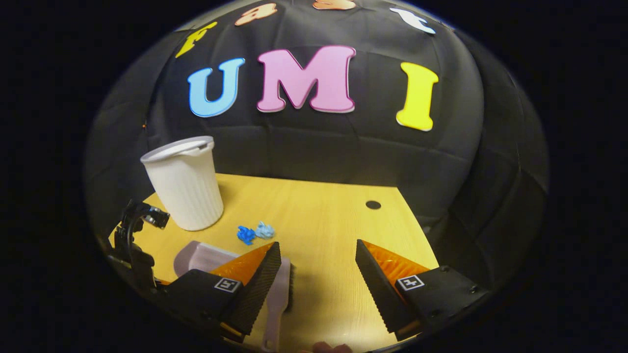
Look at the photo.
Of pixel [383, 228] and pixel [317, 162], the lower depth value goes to pixel [383, 228].
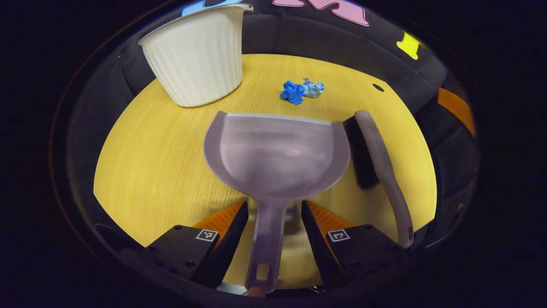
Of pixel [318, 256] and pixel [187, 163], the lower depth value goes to pixel [318, 256].
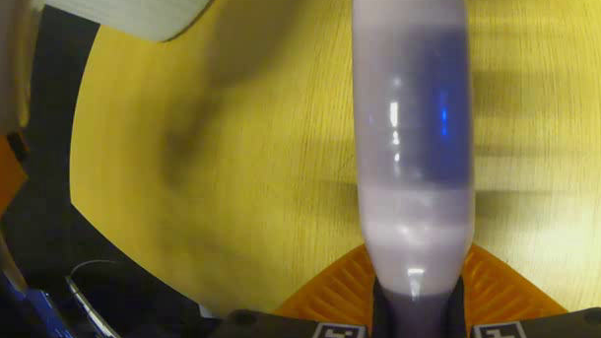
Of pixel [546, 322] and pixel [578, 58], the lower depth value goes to pixel [546, 322].
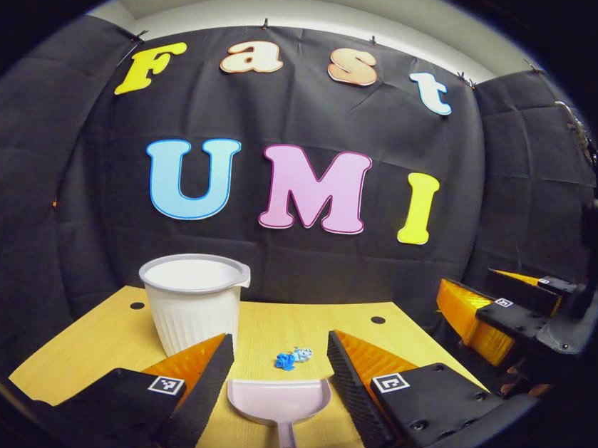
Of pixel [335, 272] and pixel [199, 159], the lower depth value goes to pixel [199, 159].
